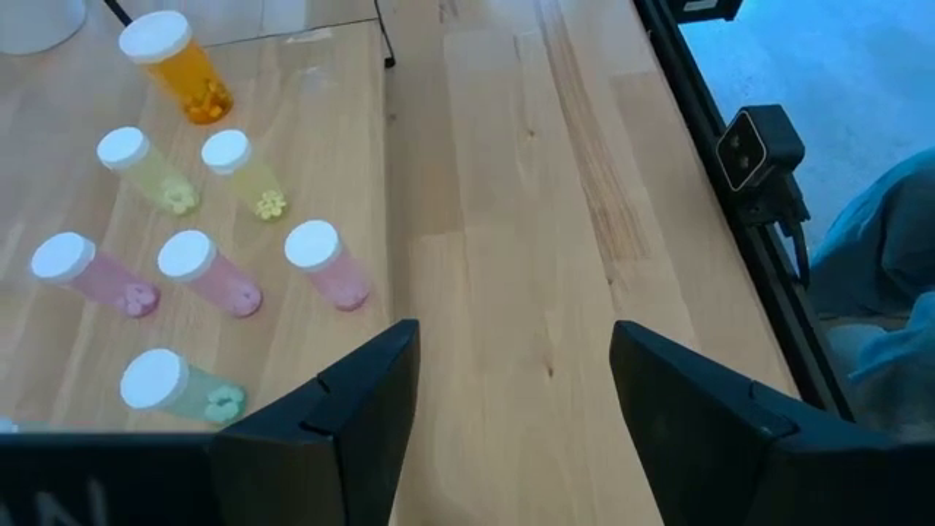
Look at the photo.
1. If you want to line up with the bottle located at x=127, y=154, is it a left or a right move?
Left, that's it.
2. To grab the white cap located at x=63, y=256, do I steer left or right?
That's left.
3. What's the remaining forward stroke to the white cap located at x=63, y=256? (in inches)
5.2 inches ahead.
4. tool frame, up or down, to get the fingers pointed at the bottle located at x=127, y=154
In the end effector's frame, the vertical direction toward the bottle located at x=127, y=154 is up.
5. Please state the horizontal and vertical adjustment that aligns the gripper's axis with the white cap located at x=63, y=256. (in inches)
It's 8.7 inches to the left and 0.9 inches down in the gripper's frame.
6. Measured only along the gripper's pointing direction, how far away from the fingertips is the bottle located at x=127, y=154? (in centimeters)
18.1 centimeters in the pointing direction.
